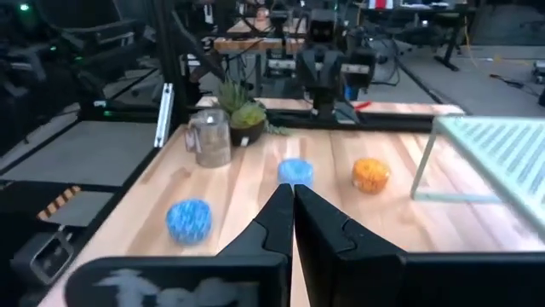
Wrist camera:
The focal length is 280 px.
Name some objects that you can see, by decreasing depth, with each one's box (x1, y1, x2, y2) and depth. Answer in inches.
- potted succulent plant: [217, 79, 289, 146], 23.8 in
- potted succulent plant: [230, 103, 267, 147], 22.8 in
- clear glass jar: [189, 109, 232, 168], 20.1 in
- blue yarn ball: [278, 159, 313, 188], 18.5 in
- orange yarn ball: [353, 159, 390, 194], 18.4 in
- blue yarn ball: [166, 199, 212, 245], 14.8 in
- light green wire rack: [410, 115, 545, 235], 12.4 in

